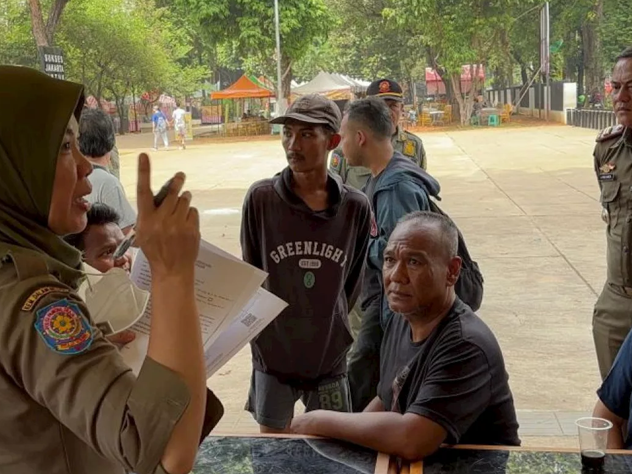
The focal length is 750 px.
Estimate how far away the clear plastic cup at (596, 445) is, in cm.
169.9
